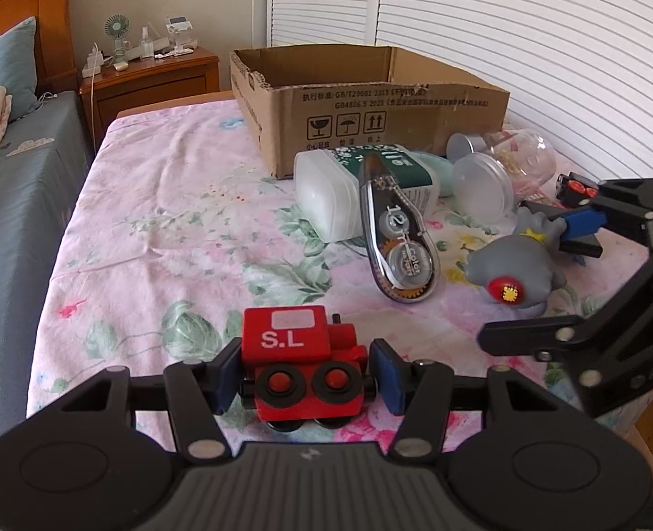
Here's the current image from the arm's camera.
- Is point <494, 117> at less than 400 mm from the camera? Return a boolean.
- True
- How far does point <219, 143> lie from the point of view of this shot? Use a full sentence.
- From the lens, point <219, 143> is about 327 mm away.
- camera to point <413, 231> distance pls
Use a full sentence.
- Looking through the camera, point <413, 231> is about 195 mm away.
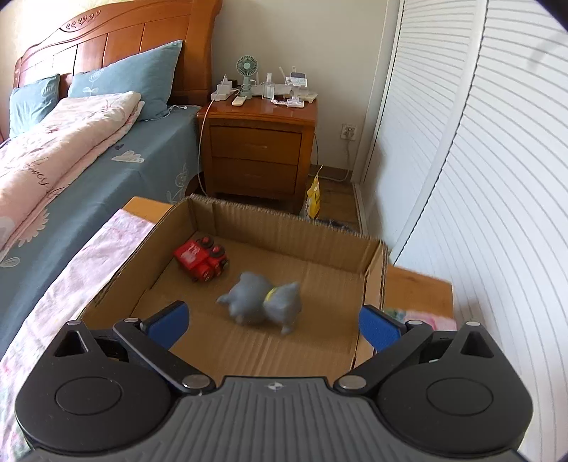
- Is point <158, 261> at less than 400 mm from the camera? Return a boolean.
- True
- How far does point <457, 296> lie from the point of view of this shot? Use a full sentence.
- From the lens, point <457, 296> is about 420 mm away.
- camera to point <217, 152> distance pls
Use a full sentence.
- Looking through the camera, point <217, 152> is about 1061 mm away.
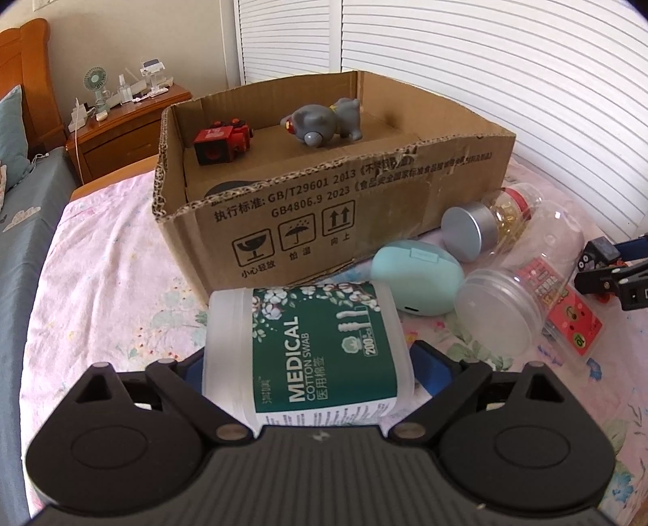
- Is point <311, 407> at less than 80 mm from the camera? Return a boolean.
- False
- How far does point <148, 109> lie from the point of view of this shot? Use a full sentence.
- From the lens, point <148, 109> is about 770 mm away.
- camera to point <509, 477> distance pls
Use a full sentence.
- Looking through the camera, point <509, 477> is about 39 mm away.
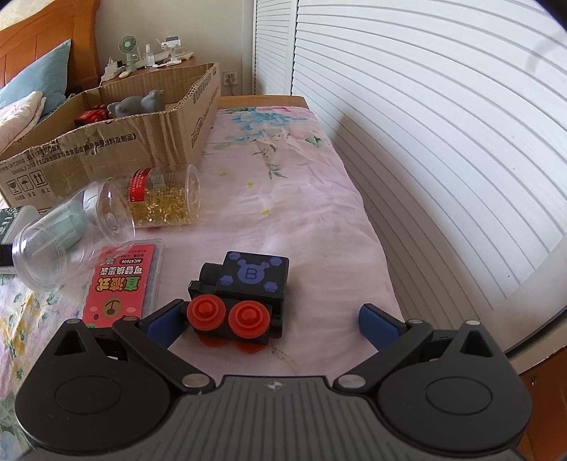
- Is point <309, 311> at less than 300 mm from the camera? Return a boolean.
- True
- How far does point <87, 55> lie from the point of view of this shot? Use a full sentence.
- From the lens, point <87, 55> is about 784 mm away.
- camera to point <174, 278> distance pls
Use a full sentence.
- Looking through the camera, point <174, 278> is about 164 mm away.
